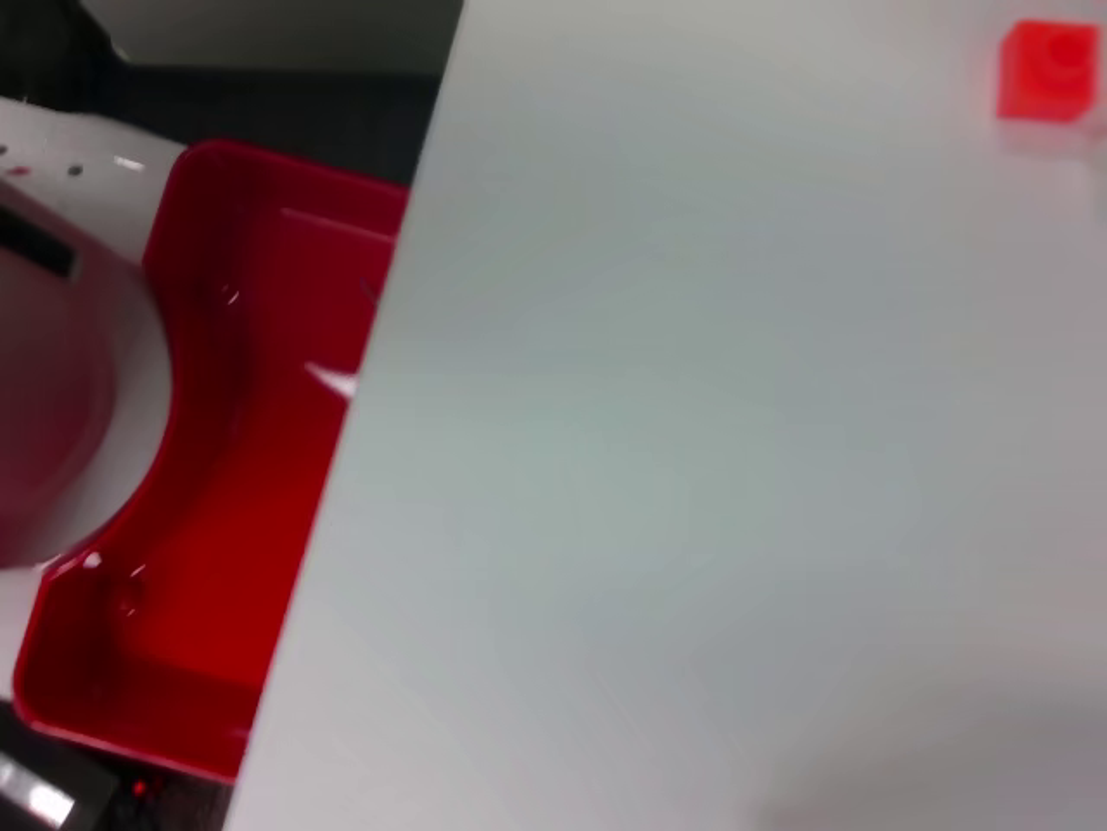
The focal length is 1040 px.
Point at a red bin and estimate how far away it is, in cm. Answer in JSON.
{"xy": [223, 521], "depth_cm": 70.4}
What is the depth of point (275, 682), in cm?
19.9
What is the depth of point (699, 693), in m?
0.196
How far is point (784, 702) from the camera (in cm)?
19.5
